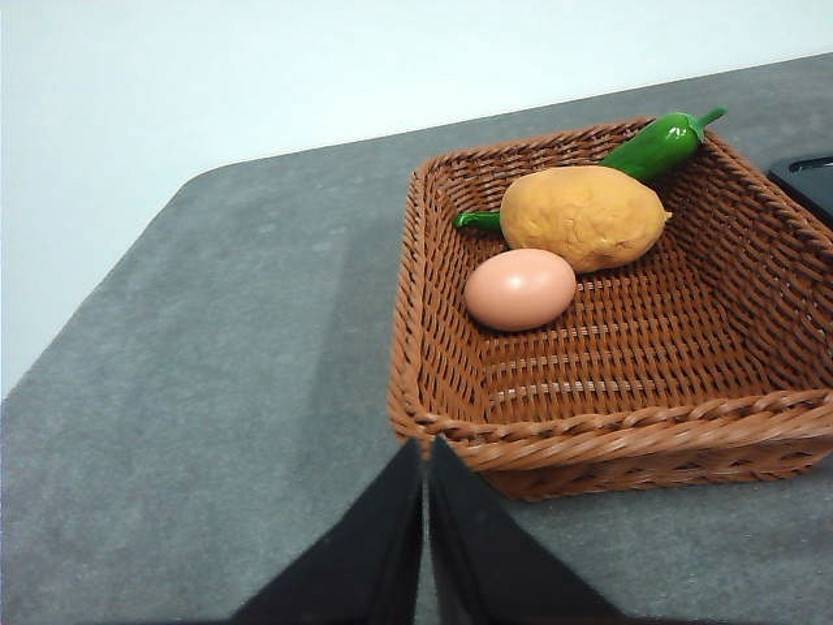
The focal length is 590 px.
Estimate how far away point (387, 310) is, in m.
0.38
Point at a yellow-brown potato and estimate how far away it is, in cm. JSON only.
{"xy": [585, 216], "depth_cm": 32.1}
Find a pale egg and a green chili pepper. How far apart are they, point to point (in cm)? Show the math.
Pale egg: pixel (521, 288), depth ≈ 29.8 cm
Green chili pepper: pixel (663, 145), depth ≈ 36.1 cm
Offset across the image ≈ 13.1 cm
Depth offset = 36.1 - 29.8 = 6.3 cm
Total distance = √(offset across the image² + depth offset²) = √(13.1² + 6.3²) = 14.5 cm
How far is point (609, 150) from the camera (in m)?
0.41
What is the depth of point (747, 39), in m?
0.67
